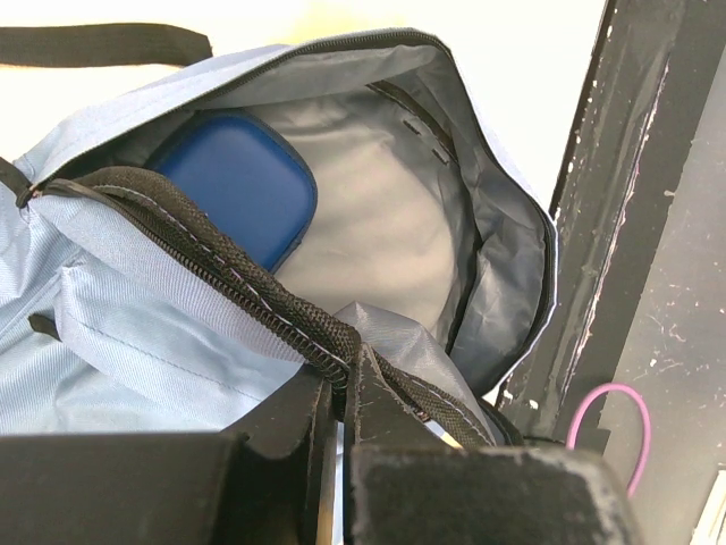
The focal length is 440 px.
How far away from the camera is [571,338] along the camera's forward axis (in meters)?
0.41

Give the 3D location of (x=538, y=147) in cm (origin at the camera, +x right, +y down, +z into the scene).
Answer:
(14.3, -11.0, 37.6)

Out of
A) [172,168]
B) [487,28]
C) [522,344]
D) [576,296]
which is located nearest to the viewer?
[172,168]

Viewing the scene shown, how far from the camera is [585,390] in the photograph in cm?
42.7

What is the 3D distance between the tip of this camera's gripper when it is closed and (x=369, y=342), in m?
0.01

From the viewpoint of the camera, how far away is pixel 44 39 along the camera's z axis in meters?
0.29

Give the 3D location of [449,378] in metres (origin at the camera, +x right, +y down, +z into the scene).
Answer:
(0.029, 0.038, 0.162)

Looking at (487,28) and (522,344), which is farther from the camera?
(487,28)

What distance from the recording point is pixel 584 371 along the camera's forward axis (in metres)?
0.42

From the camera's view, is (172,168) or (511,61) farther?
(511,61)

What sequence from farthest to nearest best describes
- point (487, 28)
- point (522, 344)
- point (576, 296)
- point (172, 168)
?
point (576, 296), point (487, 28), point (522, 344), point (172, 168)

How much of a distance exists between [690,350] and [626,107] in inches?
9.93

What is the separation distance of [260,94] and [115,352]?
0.558 feet

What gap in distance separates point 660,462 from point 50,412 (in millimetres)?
559

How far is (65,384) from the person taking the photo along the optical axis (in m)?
0.28

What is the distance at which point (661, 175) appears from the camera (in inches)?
15.66

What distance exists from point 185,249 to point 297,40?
263 millimetres

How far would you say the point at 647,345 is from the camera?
1.415 ft

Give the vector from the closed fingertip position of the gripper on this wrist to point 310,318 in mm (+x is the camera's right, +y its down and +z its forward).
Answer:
(-7, -14, -35)

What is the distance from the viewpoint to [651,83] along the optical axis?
14.95 inches

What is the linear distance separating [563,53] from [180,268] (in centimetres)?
37.1

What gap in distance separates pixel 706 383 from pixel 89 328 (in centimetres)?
55.2

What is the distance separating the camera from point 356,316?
0.16 meters

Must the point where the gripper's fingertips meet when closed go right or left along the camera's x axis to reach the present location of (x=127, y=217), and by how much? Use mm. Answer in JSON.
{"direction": "left", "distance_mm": 59}

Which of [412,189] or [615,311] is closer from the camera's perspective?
[412,189]

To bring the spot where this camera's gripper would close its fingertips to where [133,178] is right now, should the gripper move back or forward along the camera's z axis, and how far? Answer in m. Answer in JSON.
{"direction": "back", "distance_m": 0.025}

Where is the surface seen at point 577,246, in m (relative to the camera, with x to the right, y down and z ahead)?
(0.187, -0.026, 0.397)
